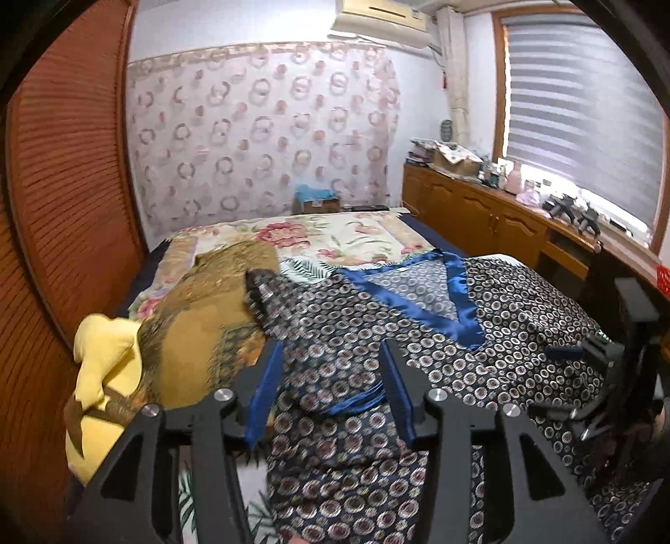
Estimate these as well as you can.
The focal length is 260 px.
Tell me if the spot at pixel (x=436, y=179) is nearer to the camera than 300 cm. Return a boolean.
True
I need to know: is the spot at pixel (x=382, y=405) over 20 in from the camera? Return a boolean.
False
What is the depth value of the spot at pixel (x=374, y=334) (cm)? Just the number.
30.1
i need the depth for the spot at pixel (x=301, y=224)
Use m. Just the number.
1.354
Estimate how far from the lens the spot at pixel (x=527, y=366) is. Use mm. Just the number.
247
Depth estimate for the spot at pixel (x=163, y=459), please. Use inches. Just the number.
1.9
